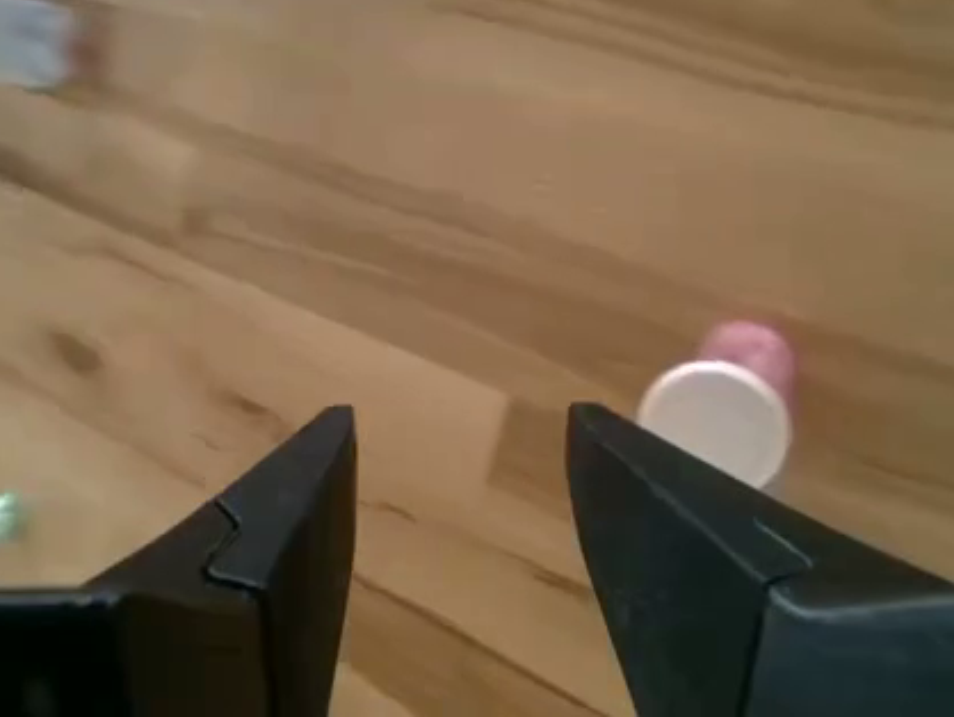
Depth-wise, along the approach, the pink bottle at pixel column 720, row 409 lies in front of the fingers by 1.4 inches.
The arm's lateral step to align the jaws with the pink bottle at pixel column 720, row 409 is 2.1 inches right.
